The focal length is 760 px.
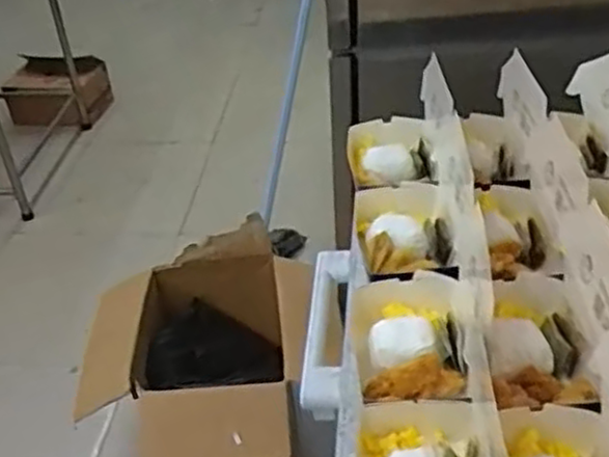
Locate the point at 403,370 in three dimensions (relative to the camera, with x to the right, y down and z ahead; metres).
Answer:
(0.103, 0.149, 0.802)

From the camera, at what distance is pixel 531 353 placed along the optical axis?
2.761 feet

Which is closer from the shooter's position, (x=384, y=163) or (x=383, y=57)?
(x=384, y=163)

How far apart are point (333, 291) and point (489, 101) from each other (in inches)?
21.76

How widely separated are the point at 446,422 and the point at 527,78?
22.83 inches

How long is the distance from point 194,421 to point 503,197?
0.74m

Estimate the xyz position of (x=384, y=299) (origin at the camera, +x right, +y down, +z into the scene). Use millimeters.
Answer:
(97, 87, 928)

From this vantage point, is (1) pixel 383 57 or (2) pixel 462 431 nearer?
(2) pixel 462 431

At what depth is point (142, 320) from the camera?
1.74 m

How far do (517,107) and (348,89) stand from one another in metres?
0.37

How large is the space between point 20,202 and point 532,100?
6.631 feet

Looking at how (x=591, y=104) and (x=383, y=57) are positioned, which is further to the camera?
(x=383, y=57)

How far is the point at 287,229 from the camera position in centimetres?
245.6

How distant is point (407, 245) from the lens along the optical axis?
103.5 cm

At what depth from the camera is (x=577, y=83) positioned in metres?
1.22

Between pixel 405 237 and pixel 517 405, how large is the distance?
12.89 inches

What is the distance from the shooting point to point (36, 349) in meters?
2.13

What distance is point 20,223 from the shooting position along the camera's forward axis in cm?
262.1

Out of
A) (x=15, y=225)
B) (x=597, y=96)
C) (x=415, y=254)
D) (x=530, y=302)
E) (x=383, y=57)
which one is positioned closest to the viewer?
(x=530, y=302)

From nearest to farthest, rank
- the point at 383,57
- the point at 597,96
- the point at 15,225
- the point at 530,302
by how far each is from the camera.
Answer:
the point at 530,302, the point at 597,96, the point at 383,57, the point at 15,225

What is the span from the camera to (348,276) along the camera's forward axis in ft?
3.47

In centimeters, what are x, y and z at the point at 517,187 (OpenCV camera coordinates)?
(29.5, -5.7, 106.7)

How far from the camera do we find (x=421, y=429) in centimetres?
77.8
